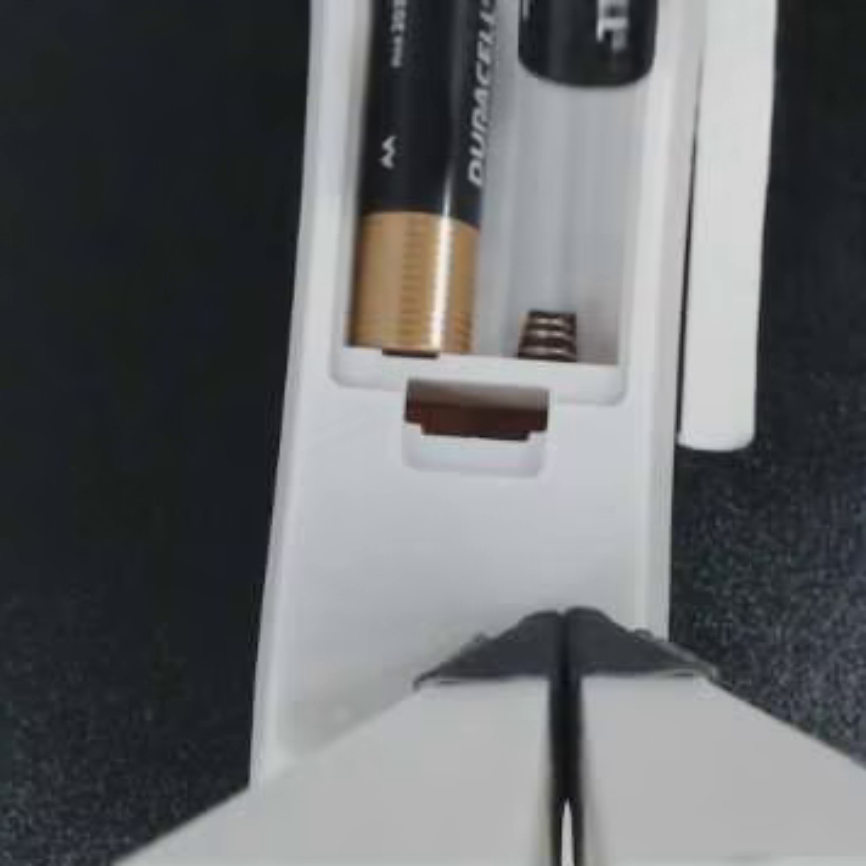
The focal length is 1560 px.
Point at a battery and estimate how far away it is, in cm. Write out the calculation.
Pixel: (431, 47)
Opposite edges: (363, 170), (484, 180)
Size in the image = sqrt((484 - 363)^2 + (180 - 170)^2) = 121 px
Actual size: about 1.2 cm
Depth = focal length * actual size / size in the image = 1560 * 1.2 / 121 = 15.5 cm
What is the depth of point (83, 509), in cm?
17.6
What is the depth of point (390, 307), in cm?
15.2
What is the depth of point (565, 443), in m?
0.152
